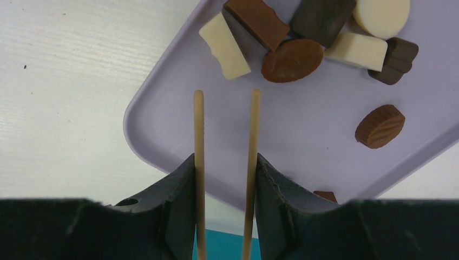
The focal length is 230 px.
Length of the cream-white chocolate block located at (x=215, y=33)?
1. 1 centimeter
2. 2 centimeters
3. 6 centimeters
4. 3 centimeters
4.

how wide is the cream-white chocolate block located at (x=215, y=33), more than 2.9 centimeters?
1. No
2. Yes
1.

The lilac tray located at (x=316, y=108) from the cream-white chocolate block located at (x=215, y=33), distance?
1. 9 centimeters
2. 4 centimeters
1.

